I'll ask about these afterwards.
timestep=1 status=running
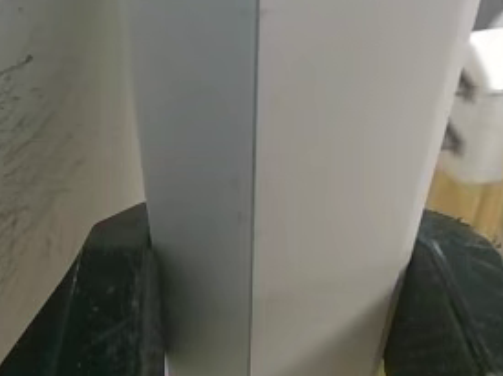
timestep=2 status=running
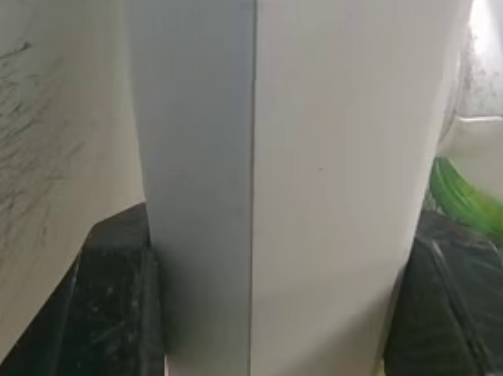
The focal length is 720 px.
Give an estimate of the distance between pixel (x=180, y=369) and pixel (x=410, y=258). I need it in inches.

~1.2 inches

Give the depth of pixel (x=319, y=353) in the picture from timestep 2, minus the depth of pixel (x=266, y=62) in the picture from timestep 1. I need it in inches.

0.9 inches

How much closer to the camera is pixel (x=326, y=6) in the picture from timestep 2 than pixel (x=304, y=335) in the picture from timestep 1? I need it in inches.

0.9 inches

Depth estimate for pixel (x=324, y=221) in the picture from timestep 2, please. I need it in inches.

~2.9 inches

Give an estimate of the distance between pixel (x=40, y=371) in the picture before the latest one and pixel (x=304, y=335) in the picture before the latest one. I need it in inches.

~1.2 inches

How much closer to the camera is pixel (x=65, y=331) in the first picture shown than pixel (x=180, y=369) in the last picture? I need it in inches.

0.9 inches

